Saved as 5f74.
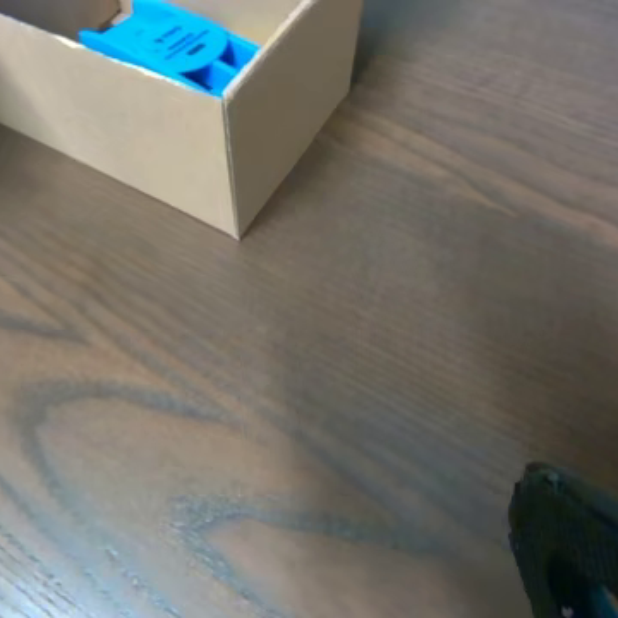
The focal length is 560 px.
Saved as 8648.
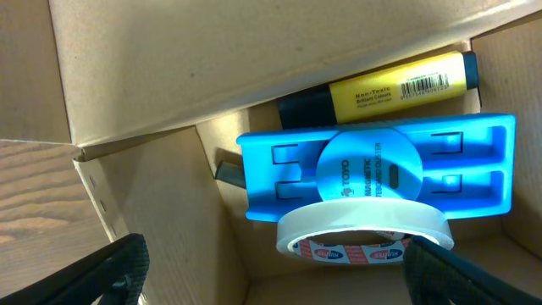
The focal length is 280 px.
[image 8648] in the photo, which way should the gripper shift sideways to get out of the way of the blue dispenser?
left
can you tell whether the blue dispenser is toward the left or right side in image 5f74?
left
